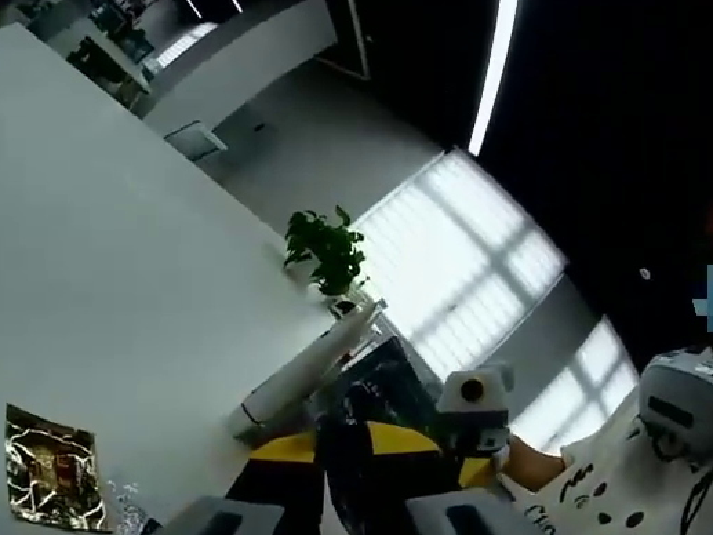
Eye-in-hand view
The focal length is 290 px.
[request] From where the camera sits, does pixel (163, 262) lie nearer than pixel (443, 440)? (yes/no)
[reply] No
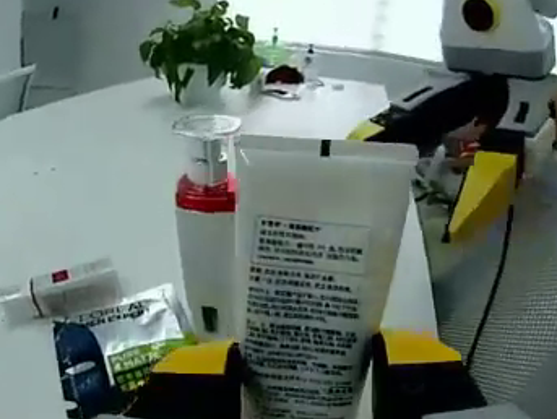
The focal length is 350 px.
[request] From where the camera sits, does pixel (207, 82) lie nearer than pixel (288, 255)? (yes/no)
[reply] No
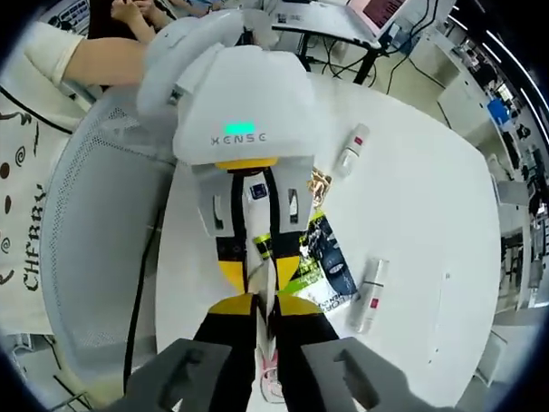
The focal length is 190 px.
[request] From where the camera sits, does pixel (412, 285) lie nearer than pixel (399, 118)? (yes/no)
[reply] Yes
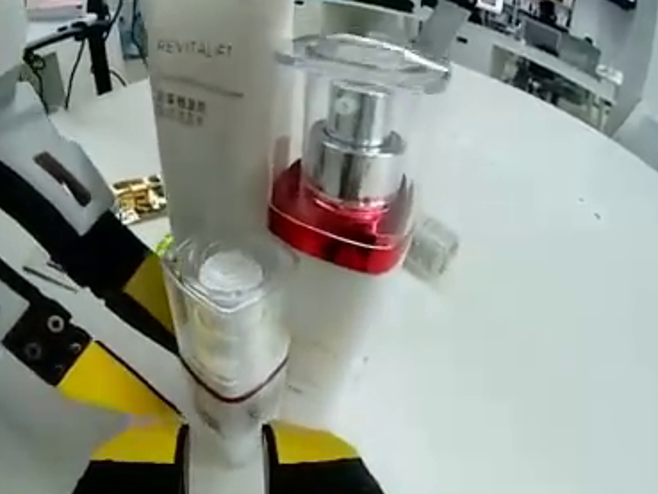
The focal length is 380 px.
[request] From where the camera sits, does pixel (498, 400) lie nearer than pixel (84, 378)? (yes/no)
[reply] No
